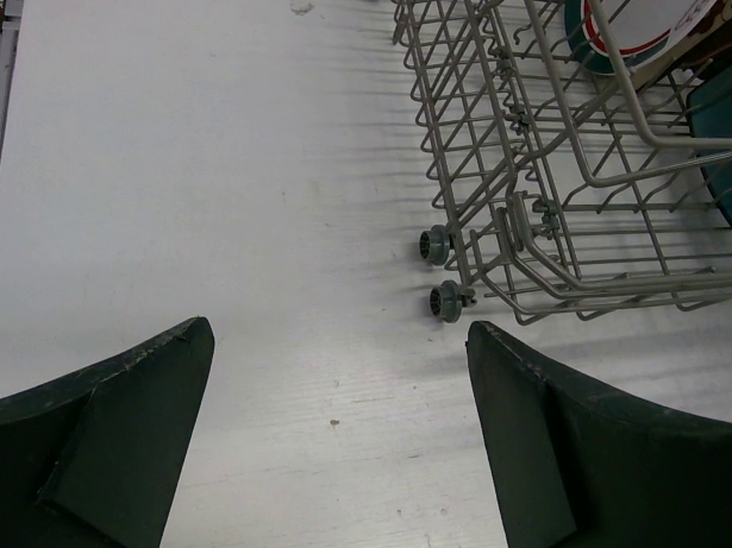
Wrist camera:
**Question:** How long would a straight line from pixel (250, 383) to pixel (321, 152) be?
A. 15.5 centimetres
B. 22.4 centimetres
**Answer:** B

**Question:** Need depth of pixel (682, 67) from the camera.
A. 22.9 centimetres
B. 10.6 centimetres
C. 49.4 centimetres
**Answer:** C

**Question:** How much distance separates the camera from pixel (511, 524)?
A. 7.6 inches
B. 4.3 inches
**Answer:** B

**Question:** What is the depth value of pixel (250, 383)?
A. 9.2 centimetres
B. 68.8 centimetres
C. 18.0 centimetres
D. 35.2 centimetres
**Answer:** D

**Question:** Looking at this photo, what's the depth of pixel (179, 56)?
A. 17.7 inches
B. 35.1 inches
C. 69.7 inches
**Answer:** A

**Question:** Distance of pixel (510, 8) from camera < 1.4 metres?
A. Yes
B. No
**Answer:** A

